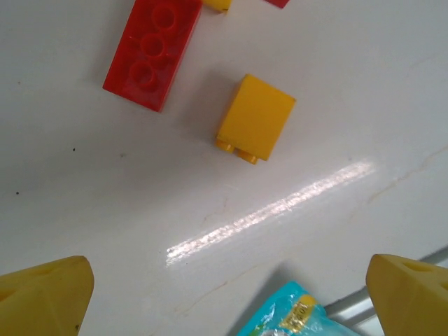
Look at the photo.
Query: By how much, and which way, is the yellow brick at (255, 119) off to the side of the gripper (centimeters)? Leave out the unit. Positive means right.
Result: 1.5
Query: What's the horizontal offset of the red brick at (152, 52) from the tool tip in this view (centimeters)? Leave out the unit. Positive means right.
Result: -4.0
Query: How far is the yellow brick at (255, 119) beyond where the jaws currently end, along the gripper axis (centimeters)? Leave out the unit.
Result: 7.7
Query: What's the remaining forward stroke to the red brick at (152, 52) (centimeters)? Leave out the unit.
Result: 8.9
